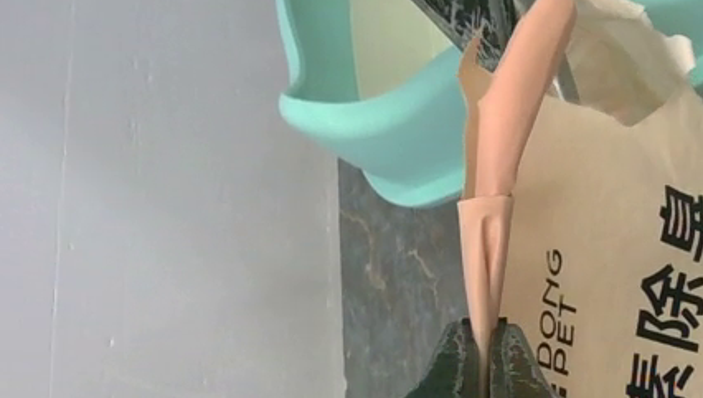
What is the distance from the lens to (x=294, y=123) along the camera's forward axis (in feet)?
1.422

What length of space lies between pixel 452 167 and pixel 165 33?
13.85 inches

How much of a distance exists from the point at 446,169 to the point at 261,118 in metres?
0.313

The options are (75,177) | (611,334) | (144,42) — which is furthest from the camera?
(144,42)

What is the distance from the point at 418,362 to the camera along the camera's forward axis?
0.589m

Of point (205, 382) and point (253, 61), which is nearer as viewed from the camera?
point (205, 382)

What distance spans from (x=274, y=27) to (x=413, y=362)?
0.364 meters

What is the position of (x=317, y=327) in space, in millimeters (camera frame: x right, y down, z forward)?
(-29, 121, 680)

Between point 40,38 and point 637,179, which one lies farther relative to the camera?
point 40,38

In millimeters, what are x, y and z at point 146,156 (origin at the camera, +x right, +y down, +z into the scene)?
(-165, -34, 639)

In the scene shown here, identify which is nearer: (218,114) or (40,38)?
(40,38)

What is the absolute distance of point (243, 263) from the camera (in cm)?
65.8

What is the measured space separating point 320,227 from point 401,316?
0.146 m

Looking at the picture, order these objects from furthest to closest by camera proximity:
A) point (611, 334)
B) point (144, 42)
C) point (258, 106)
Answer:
point (258, 106) > point (144, 42) > point (611, 334)

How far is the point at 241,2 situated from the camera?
732mm

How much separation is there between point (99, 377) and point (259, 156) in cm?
23.9

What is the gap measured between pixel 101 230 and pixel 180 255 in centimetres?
6.3

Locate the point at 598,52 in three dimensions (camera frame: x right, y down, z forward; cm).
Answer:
(7.4, -4.4, 20.7)

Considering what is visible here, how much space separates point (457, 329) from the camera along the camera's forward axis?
0.138 m

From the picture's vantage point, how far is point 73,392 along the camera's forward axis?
0.558 metres

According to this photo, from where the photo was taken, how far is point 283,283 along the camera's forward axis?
2.210 ft

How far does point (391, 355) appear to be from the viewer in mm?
609

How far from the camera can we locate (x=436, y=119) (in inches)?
15.17
